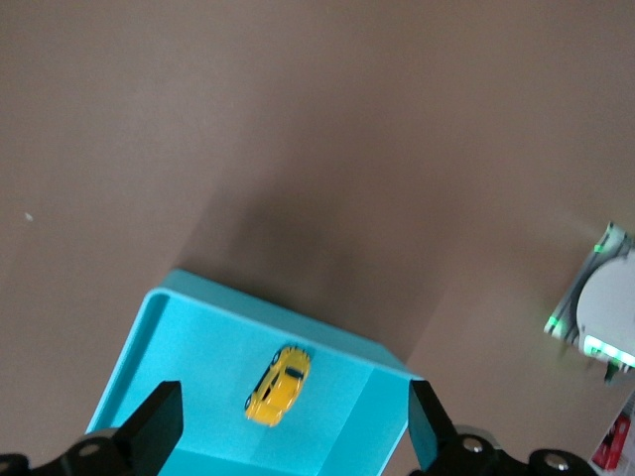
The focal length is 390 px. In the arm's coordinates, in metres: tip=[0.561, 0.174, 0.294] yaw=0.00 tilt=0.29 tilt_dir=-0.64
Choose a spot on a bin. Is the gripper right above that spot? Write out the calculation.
Bin: at (392, 421)
Where the gripper would land: (250, 231)
Offset right in the picture ≈ 0.149 m
Offset up in the picture ≈ -0.227 m
Picture right, in the arm's axes = (cos(yaw), sin(yaw)) = (cos(0.00), sin(0.00)) = (1.000, 0.000)
Picture up, in the arm's axes = (-sin(yaw), cos(yaw)) = (0.000, 1.000)
Move = offset right × picture right + offset up × picture up = 0.149 × (1.000, 0.000) + (-0.227) × (0.000, 1.000) = (0.149, -0.227) m
Goal = tip + move = (0.561, 0.174) + (0.149, -0.227) = (0.710, -0.053) m
Distance to move = √(0.149² + (-0.227)²) = 0.272 m
Lined up (within 0.02 m)? 0.272 ≥ 0.02, so no
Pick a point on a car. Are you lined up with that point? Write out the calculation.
Car: at (279, 385)
Where the gripper would land: (250, 231)
Offset right in the picture ≈ 0.021 m
Offset up in the picture ≈ -0.183 m
Picture right, in the arm's axes = (cos(yaw), sin(yaw)) = (cos(0.00), sin(0.00)) = (1.000, 0.000)
Picture up, in the arm's axes = (-sin(yaw), cos(yaw)) = (0.000, 1.000)
Move = offset right × picture right + offset up × picture up = 0.021 × (1.000, 0.000) + (-0.183) × (0.000, 1.000) = (0.021, -0.183) m
Goal = tip + move = (0.561, 0.174) + (0.021, -0.183) = (0.582, -0.009) m
Distance to move = √(0.021² + (-0.183)²) = 0.184 m
Lined up (within 0.02 m)? 0.184 ≥ 0.02, so no
